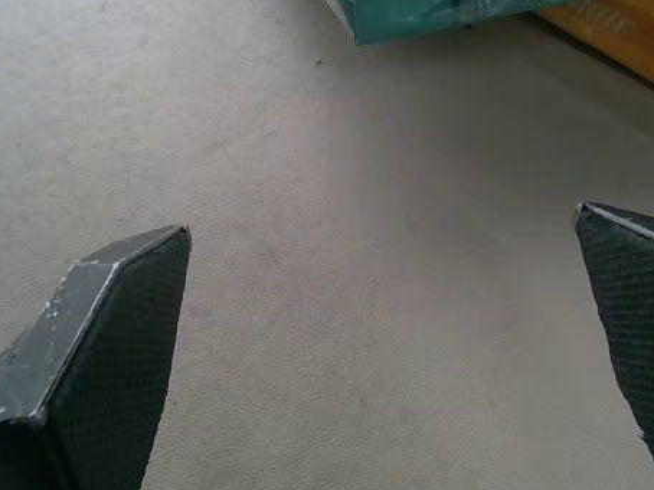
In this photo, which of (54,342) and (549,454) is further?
(549,454)

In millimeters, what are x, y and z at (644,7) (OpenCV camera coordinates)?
(92, -68, 158)

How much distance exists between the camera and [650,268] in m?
0.08

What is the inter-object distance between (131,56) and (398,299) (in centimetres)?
9.6

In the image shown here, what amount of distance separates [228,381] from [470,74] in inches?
4.25

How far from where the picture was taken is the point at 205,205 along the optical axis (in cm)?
13.1

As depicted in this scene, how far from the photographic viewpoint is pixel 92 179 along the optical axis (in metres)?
0.13

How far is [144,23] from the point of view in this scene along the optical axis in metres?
0.16

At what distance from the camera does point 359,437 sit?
11.0 cm

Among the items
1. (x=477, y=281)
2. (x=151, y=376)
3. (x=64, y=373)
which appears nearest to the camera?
(x=64, y=373)

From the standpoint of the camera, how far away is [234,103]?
0.15 metres

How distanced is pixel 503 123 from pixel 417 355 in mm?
71

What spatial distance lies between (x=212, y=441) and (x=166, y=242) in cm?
3.9

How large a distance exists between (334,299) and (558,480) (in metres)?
0.06

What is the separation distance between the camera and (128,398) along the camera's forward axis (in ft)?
0.24

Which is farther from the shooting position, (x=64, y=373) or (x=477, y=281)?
(x=477, y=281)

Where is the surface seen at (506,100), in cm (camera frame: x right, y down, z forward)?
(5.0, -4.1, 15.7)

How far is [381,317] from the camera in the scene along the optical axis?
0.12 m

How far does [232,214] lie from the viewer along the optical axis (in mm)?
131

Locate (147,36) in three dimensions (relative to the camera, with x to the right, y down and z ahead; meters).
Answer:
(-0.050, -0.058, 0.154)

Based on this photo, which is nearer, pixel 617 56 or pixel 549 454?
pixel 549 454

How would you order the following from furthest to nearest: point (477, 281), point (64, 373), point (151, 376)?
1. point (477, 281)
2. point (151, 376)
3. point (64, 373)
